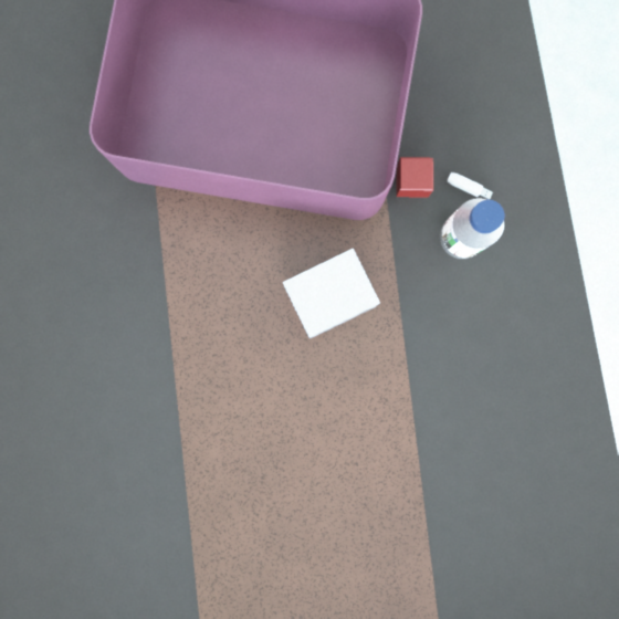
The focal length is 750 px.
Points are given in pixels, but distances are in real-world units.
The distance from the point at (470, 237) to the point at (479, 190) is 4.2 in.
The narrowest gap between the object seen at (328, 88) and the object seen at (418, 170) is 0.3 in.
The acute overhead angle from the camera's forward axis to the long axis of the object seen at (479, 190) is 63°.
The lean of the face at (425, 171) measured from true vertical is 90°.
